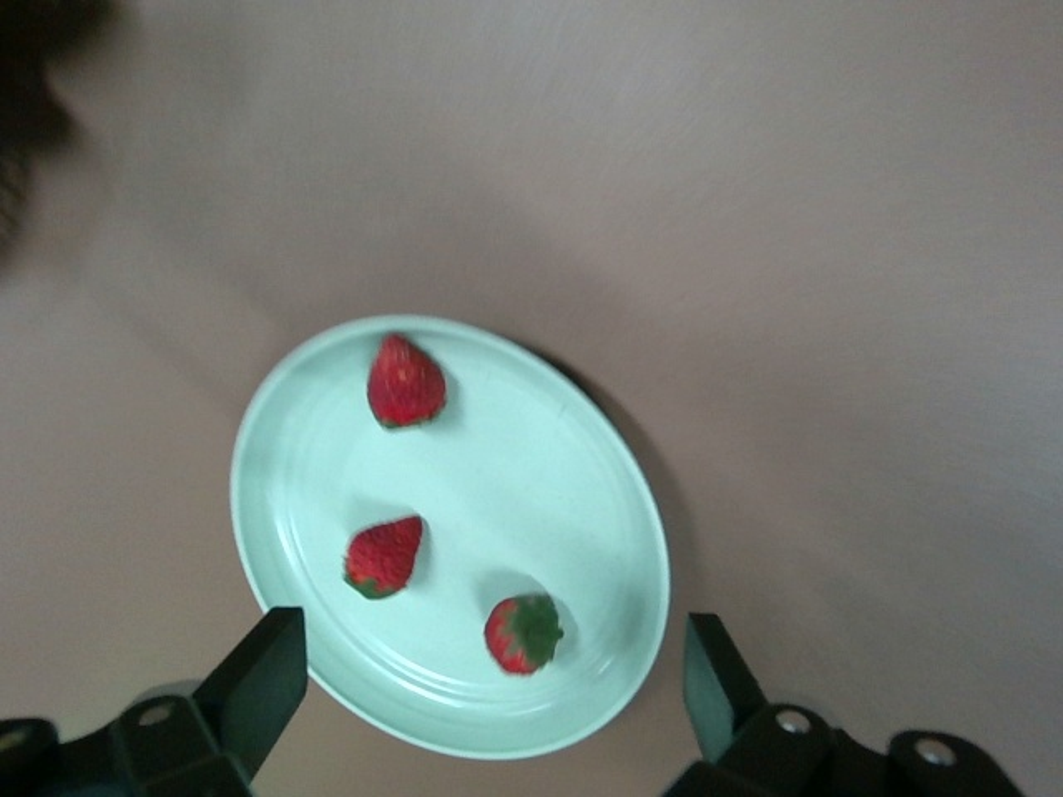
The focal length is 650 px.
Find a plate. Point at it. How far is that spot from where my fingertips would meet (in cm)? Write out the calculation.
Where the fingertips would meet: pixel (496, 649), depth ~ 16.4 cm
Plate: pixel (500, 472), depth ~ 27.2 cm
Ahead = object depth - fingertip depth = 27.2 - 16.4 = 10.8 cm
Right of the fingertips ~ -0.5 cm
Down from the fingertips ~ -3.4 cm
Straight-line distance = sqrt(ahead**2 + right**2 + down**2) = sqrt(10.8**2 + (-0.5)**2 + (-3.4)**2) = 11.3 cm
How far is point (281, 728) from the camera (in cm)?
13.7
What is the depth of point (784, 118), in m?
0.209
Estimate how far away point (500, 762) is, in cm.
32.3
